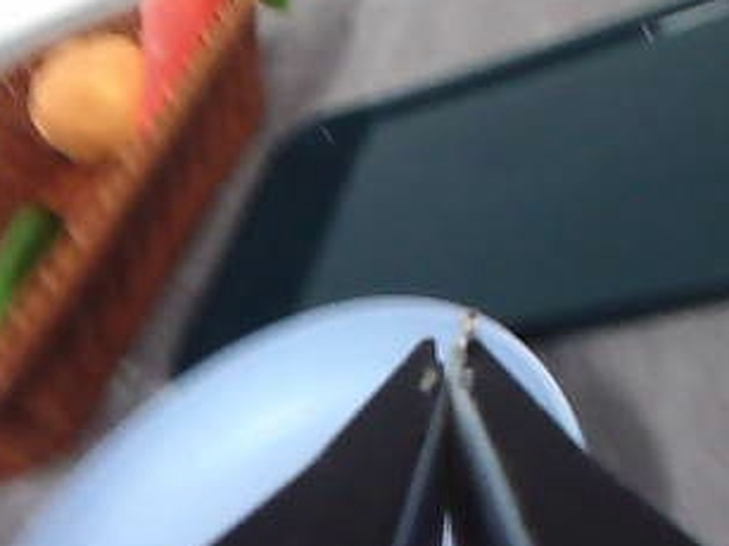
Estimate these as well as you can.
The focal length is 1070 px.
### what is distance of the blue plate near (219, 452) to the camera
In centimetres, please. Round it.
36

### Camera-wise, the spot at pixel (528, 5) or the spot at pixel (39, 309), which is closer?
spot at pixel (39, 309)

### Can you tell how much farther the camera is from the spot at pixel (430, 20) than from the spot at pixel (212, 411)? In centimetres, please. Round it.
17

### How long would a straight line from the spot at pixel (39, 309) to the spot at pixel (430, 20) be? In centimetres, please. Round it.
25

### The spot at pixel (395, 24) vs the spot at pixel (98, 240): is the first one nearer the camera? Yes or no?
No.

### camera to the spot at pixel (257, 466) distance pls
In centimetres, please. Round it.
35

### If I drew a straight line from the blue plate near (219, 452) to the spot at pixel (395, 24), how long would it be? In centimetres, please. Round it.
27

